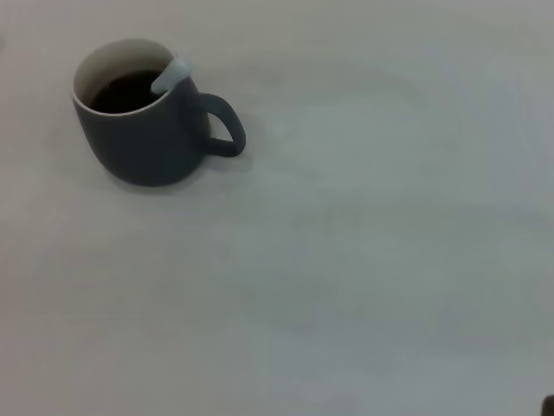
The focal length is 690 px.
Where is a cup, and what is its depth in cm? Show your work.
Pixel: (142, 146)
Edge pixels: (124, 40), (184, 178)
Size in the image = sqrt((184 - 124)**2 + (178 - 40)**2) = 150 px
Real size ~ 11.6 cm
Distance from the camera = focal length * real size / size in the image = 690 * 11.6 / 150 = 53.4 cm
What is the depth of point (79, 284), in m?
0.545
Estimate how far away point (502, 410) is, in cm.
48.9
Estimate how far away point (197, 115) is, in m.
0.549
